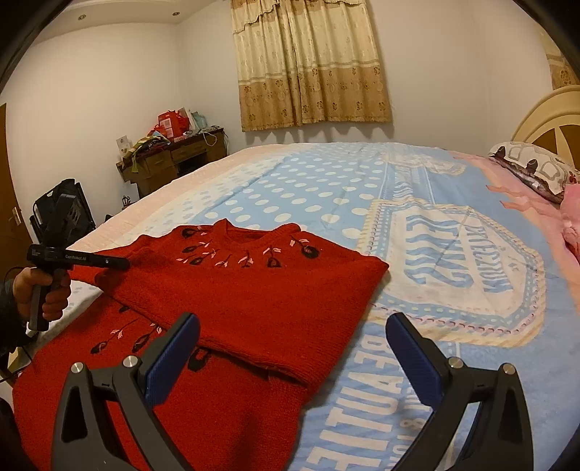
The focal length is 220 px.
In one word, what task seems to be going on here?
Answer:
Folding
How far back from the lens is the bed located at (453, 254) in cm?
Answer:
roughly 25.2 cm
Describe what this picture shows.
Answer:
A red garment with dark patterns is spread over the edge of a bed with a blue patterned cover, while a hand on the left holds a black device near it, and a wooden dresser and curtains are in the background.
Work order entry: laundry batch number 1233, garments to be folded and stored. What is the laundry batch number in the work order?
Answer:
1233
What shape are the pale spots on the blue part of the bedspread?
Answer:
Round or oval dots
